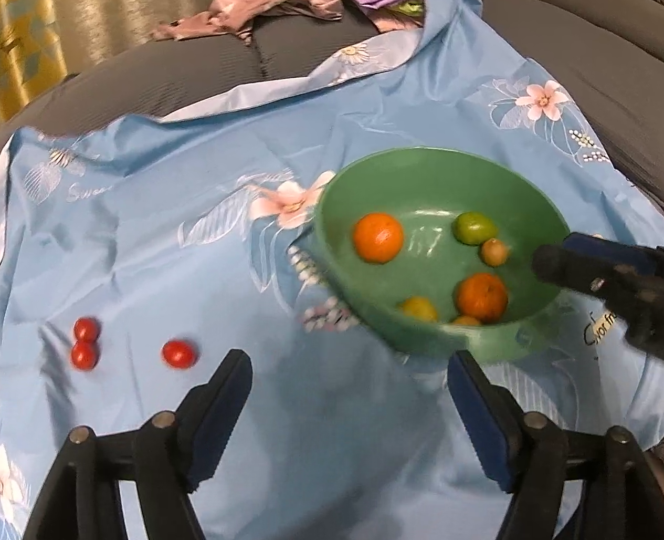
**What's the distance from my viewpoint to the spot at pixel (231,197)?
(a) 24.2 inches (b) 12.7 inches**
b

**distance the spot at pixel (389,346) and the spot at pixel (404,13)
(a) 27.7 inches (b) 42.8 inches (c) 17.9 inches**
a

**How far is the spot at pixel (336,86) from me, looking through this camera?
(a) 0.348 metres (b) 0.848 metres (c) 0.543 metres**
c

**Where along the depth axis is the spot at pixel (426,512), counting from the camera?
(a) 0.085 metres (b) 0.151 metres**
b

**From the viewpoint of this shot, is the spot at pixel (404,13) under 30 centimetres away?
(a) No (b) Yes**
a

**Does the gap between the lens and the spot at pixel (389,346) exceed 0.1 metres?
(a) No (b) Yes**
b

